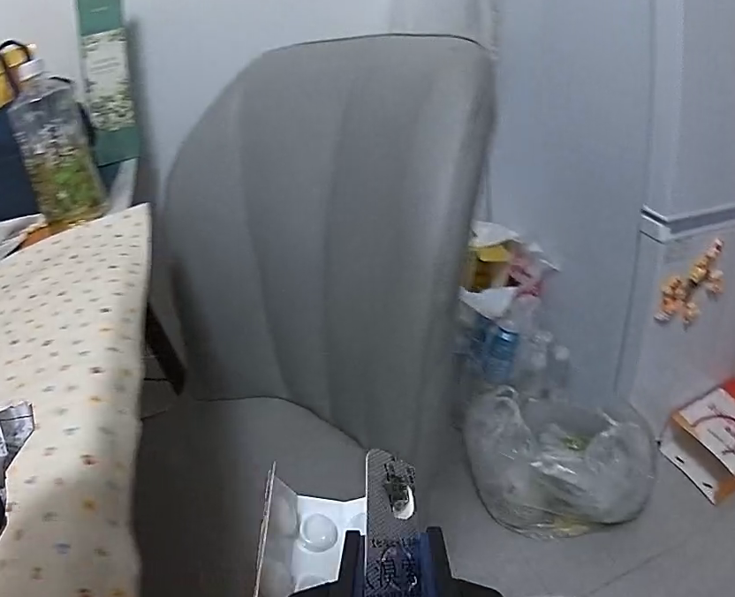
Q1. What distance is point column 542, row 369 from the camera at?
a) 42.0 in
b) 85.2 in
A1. a)

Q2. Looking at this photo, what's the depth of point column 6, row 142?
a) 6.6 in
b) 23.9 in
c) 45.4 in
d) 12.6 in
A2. b)

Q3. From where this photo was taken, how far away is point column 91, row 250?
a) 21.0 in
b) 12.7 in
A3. a)

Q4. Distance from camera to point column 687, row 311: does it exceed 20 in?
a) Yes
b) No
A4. a)

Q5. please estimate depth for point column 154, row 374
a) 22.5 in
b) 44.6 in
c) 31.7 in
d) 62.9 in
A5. b)

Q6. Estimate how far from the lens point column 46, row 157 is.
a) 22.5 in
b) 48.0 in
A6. a)

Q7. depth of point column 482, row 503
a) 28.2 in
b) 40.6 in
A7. b)

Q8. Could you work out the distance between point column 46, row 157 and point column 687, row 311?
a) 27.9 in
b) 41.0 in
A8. b)

